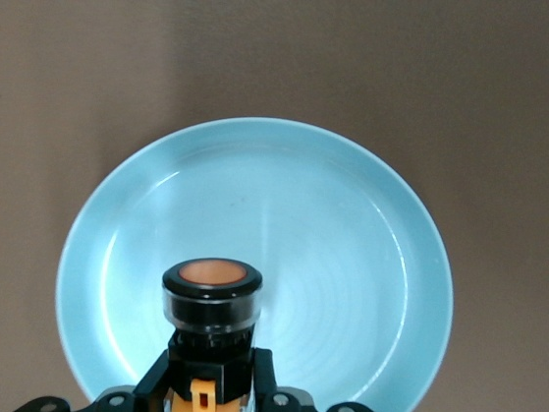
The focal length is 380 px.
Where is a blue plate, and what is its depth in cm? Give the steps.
Location: (284, 197)
Opposite edges: (63, 248), (451, 281)
Apparent span = sqrt((451 - 63)^2 + (281 - 248)^2) = 389 px
Actual span ≈ 17.9 cm
Distance = focal length * actual span / apparent span = 380 * 17.9 / 389 = 17.5 cm
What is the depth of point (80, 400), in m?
0.218
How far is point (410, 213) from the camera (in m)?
0.170
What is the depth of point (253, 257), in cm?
18.4
